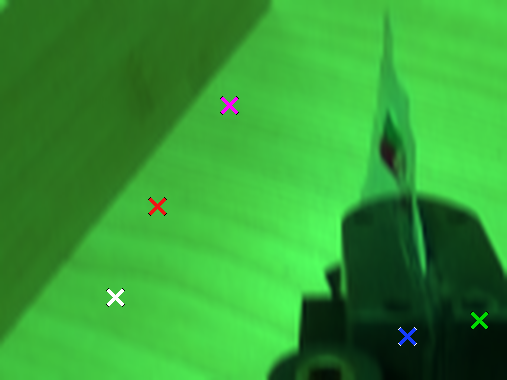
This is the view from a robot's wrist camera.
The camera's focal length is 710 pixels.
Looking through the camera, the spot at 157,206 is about 0.222 m away.
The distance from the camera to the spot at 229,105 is 0.241 m.
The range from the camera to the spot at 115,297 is 0.205 m.
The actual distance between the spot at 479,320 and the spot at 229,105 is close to 0.175 m.
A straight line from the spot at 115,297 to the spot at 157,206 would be 0.032 m long.
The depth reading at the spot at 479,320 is 0.074 m.
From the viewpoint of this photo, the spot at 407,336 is 0.075 m away.
